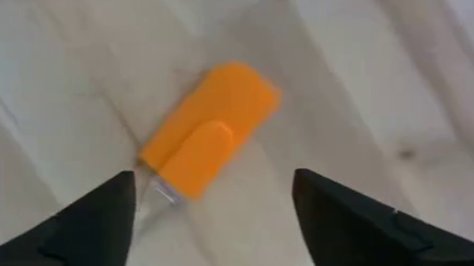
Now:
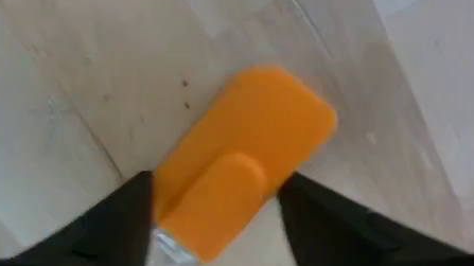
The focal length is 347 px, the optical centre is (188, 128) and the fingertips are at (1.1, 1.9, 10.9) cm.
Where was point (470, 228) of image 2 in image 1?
[391, 168]
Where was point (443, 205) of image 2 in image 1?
[367, 151]
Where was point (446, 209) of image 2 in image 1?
[370, 154]
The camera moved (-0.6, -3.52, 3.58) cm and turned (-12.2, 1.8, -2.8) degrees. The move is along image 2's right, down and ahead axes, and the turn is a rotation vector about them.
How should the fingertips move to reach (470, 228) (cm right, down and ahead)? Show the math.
Same point in image 1: (391, 168)
Lens distortion: small
Corrected for the turn = (391, 168) rotated by (12.2, -1.8, 2.8) degrees = (375, 103)
Disparity in y = 103 - 228 = -125 px
Pixels from centre = 103 - 128 = -25 px
Depth = (focal length × move down - pixels from centre × move ahead) / disparity = (347 × (-3.52) - (-25) × 3.58) / (-125) = (-1221.44 - (-89.5)) / (-125) = -1131.94 / (-125) = 9.1 cm
Right of the camera = (x - centre x) × depth / focal length = (470 - 188) × 9.1 / 347 = 7.4 cm
Down from the camera = (y - centre y) × depth / focal length = (228 - 128) × 9.1 / 347 = 2.6 cm
Offset = (right, down, depth) - fingertips = (7.4, 2.6, 9.1) - (1.1, 1.9, 10.9) = (6.3, 0.7, -1.8) cm
Between the fingers? no
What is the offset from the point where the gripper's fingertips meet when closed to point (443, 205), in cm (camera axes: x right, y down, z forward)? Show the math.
Same point in image 1: (367, 151)
Lens distortion: small
Corrected for the turn = (367, 151) rotated by (12.2, -1.8, 2.8) degrees = (355, 85)
Disparity in y = 85 - 205 = -120 px
Pixels from centre = 85 - 128 = -43 px
Depth = (focal length × move down - pixels from centre × move ahead) / disparity = (347 × (-3.52) - (-43) × 3.58) / (-120) = (-1221.44 - (-153.94)) / (-120) = -1067.5 / (-120) = 8.9 cm
Right of the camera = (x - centre x) × depth / focal length = (443 - 188) × 8.9 / 347 = 6.5 cm
Down from the camera = (y - centre y) × depth / focal length = (205 - 128) × 8.9 / 347 = 2.0 cm
Offset = (right, down, depth) - fingertips = (6.5, 2.0, 8.9) - (1.1, 1.9, 10.9) = (5.4, 0.1, -2.0) cm
Between the fingers? no
